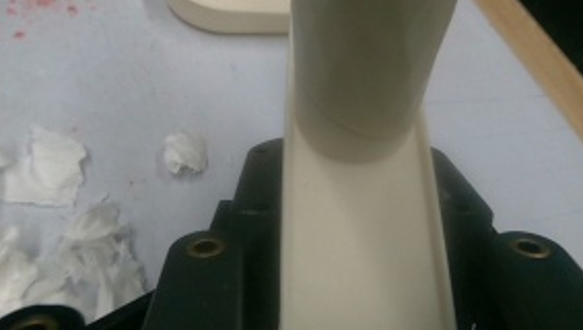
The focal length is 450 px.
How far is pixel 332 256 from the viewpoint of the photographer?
0.076 m

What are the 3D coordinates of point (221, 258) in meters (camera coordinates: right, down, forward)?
(-0.011, 0.015, 0.070)

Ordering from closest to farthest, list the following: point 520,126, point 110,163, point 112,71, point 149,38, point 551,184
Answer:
point 110,163
point 112,71
point 149,38
point 551,184
point 520,126

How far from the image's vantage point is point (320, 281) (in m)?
0.073

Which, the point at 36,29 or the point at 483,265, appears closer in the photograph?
the point at 483,265

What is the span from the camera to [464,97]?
29.8 centimetres

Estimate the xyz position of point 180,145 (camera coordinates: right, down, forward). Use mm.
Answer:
(-52, -9, 214)

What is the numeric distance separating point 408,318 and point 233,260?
29 millimetres

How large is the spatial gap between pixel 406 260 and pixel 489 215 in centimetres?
2.1

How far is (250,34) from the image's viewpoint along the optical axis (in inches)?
10.73

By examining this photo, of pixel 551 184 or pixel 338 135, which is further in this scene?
pixel 551 184

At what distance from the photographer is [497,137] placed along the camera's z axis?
0.930 feet

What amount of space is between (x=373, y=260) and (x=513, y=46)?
1.216ft

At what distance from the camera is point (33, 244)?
0.170 m

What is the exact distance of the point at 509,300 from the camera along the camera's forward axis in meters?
0.062

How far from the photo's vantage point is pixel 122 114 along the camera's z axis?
0.216 meters

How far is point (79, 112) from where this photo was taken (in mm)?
210

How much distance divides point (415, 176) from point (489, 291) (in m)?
0.026

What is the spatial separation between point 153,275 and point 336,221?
0.119 meters

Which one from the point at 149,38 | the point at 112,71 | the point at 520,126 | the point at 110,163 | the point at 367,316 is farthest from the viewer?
the point at 520,126

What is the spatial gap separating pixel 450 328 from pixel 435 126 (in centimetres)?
22.0

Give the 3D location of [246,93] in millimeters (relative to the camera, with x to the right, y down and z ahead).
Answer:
(-24, -39, 245)

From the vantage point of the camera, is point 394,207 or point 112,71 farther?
point 112,71
